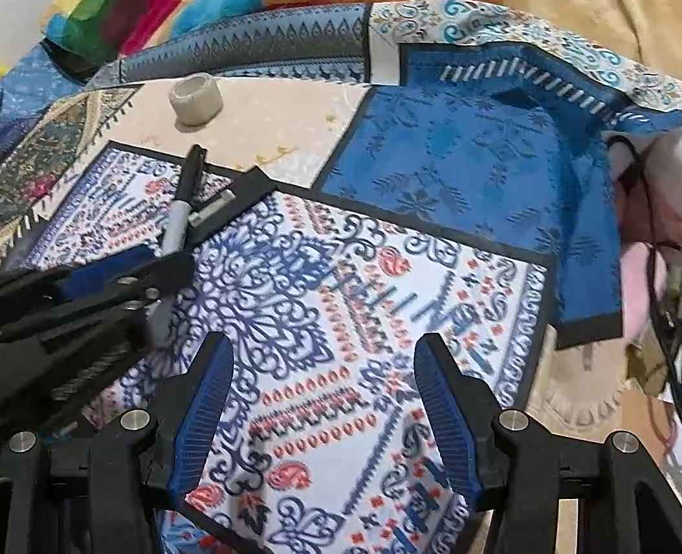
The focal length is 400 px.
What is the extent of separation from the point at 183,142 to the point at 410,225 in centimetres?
16.7

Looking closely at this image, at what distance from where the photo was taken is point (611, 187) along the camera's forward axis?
17.2cm

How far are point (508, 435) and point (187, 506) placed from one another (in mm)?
136

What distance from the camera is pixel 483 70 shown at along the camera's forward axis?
0.835 feet

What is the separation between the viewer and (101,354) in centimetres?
10.8

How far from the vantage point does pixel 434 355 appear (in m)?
0.103

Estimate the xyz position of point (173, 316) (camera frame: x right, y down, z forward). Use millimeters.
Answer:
(-83, 21, 186)

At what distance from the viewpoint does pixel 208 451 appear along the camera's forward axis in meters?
0.087

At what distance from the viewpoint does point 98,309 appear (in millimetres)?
124

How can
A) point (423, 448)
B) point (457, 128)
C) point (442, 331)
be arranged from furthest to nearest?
point (457, 128), point (442, 331), point (423, 448)

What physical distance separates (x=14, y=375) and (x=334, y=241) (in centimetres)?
14.9

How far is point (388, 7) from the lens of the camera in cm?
27.3

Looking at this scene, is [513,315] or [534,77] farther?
[534,77]

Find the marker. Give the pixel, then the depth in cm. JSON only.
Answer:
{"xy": [183, 211], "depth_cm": 20.4}

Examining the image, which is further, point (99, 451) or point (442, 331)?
point (442, 331)

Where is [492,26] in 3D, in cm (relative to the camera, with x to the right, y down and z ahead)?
(12.3, -19.2, 25.1)

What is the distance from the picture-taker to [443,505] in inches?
5.17

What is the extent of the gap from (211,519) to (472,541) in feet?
0.341

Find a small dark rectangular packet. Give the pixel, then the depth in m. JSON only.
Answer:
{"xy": [228, 205], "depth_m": 0.211}
